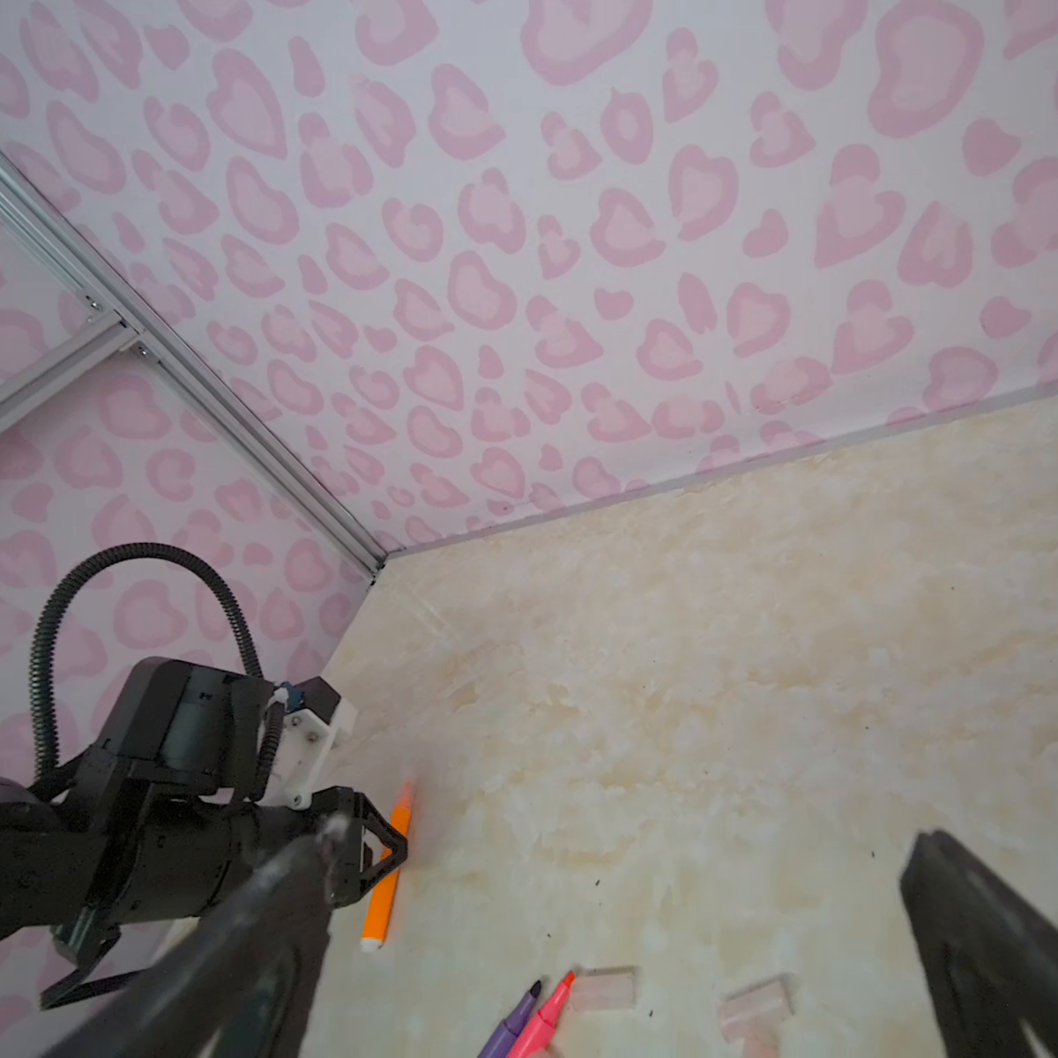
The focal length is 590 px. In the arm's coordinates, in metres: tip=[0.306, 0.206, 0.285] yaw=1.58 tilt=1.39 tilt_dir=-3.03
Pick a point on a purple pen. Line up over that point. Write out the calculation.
Purple pen: at (517, 1019)
Spot straight below the gripper: below the image
Offset right in the image ≈ -0.208 m
Offset up in the image ≈ 0.062 m
Image right, in the arm's axes = (cos(yaw), sin(yaw)) = (cos(1.58), sin(1.58)) = (-0.009, 1.000)
Image up, in the arm's axes = (-sin(yaw), cos(yaw)) = (-1.000, -0.009)
Move = offset right × image right + offset up × image up = -0.208 × (-0.009, 1.000) + 0.062 × (-1.000, -0.009) = (-0.060, -0.209) m
Goal = tip + move = (0.306, 0.206) + (-0.060, -0.209) = (0.246, -0.003) m
Distance to move = √((-0.060)² + (-0.209)²) = 0.217 m
Lined up already (within 0.02 m)? 0.217 ≥ 0.02, so no
